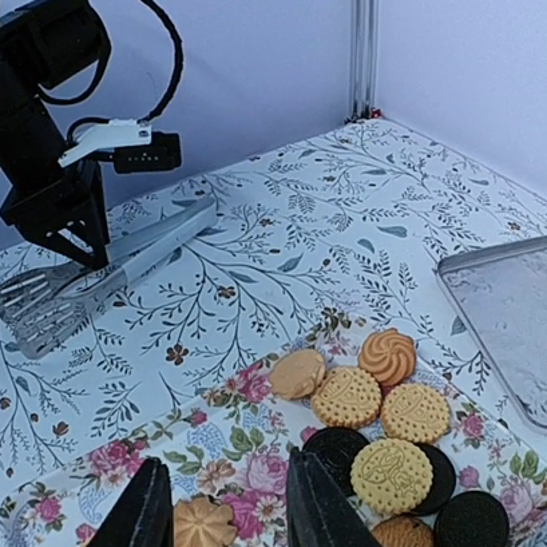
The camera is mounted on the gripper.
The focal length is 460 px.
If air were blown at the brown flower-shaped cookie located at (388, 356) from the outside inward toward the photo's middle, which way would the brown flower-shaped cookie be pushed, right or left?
left

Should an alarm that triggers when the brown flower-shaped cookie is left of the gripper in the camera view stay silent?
yes

